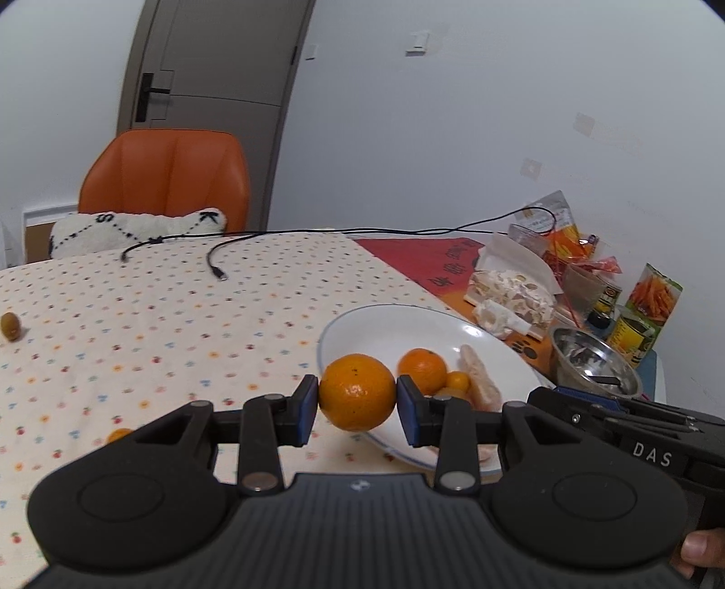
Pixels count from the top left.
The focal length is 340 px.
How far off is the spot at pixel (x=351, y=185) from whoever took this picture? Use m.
1.327 metres.

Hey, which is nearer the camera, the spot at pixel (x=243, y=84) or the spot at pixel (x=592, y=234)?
The spot at pixel (x=592, y=234).

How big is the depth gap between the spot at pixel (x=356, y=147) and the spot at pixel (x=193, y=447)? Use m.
1.196 metres.

